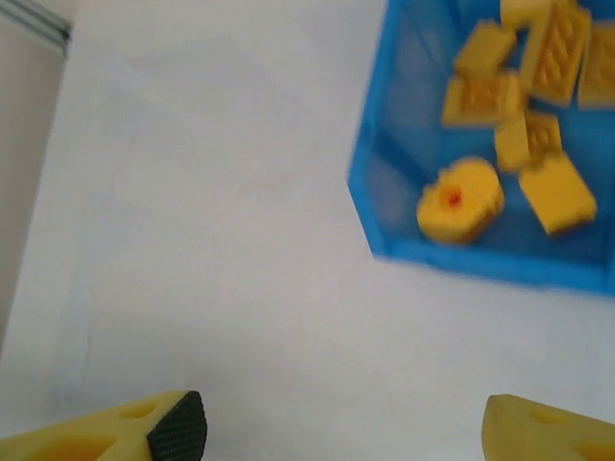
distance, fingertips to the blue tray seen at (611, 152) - 28.4 cm.
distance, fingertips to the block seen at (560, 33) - 31.0 cm.
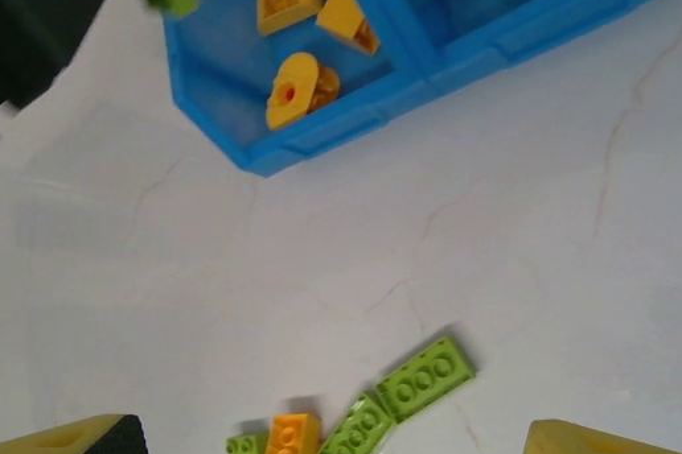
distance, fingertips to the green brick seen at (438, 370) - 25.9 cm.
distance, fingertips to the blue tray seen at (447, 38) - 30.1 cm.
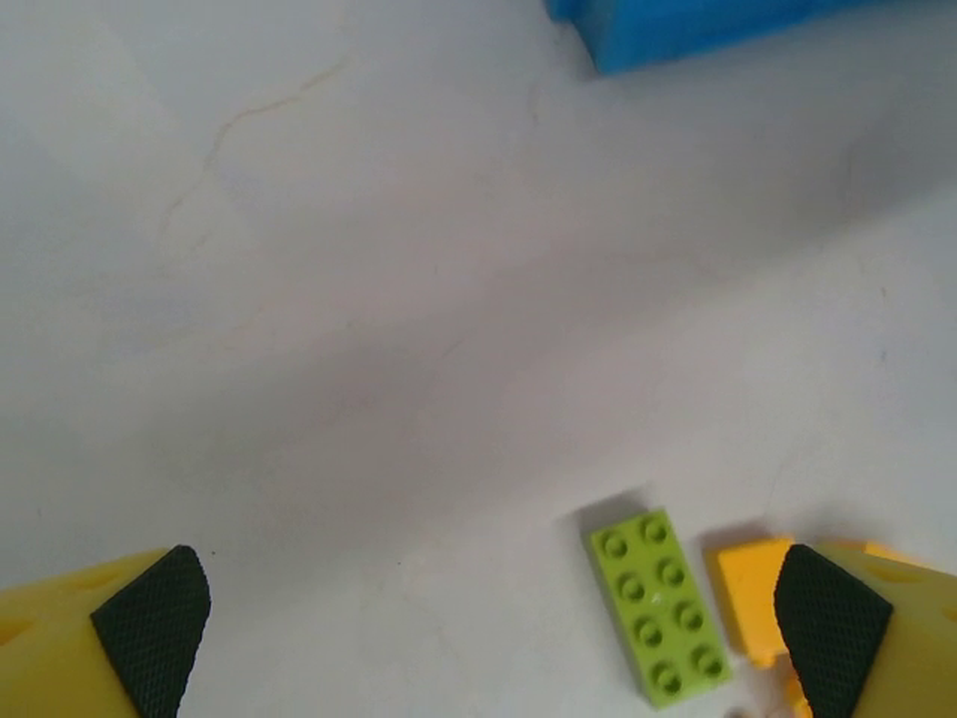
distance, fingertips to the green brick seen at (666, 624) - 14.8 cm.
